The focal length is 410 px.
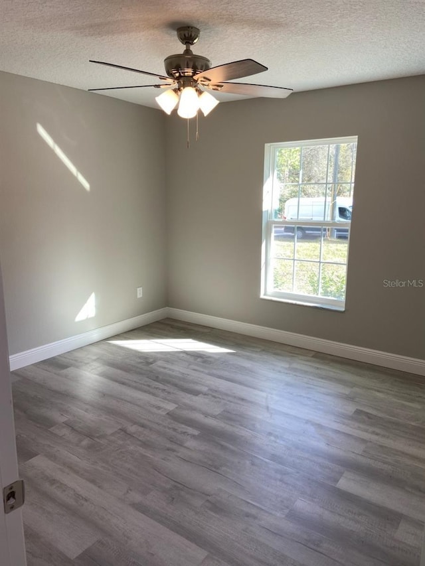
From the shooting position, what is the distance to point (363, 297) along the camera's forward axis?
12.2 feet

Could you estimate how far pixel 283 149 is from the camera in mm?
4078

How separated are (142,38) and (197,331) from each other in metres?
2.97

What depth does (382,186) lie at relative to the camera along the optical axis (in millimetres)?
3490

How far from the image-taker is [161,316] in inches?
200

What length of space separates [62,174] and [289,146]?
216cm

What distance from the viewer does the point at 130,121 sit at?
4309 millimetres

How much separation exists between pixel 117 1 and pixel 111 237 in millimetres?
2523

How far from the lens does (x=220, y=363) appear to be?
12.3ft

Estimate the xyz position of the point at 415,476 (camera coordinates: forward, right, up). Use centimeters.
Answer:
(226, 111, -107)

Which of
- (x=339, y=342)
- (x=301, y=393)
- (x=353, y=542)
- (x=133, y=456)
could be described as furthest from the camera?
(x=339, y=342)

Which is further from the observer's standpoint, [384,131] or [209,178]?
[209,178]

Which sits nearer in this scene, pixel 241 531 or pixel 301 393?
pixel 241 531

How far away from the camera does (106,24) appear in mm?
2262

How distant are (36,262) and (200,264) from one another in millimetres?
1832

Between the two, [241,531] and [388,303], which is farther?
[388,303]

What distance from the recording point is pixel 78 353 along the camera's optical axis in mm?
3959

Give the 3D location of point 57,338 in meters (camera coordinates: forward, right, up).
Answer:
(3.88, -1.47, -0.53)

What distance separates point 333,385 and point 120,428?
172 cm

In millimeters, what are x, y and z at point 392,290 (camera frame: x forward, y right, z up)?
(3576, 1571, -64)

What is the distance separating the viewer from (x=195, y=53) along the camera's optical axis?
2.75 meters

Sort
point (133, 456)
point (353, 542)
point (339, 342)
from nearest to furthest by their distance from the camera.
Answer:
point (353, 542), point (133, 456), point (339, 342)

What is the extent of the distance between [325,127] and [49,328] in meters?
3.12
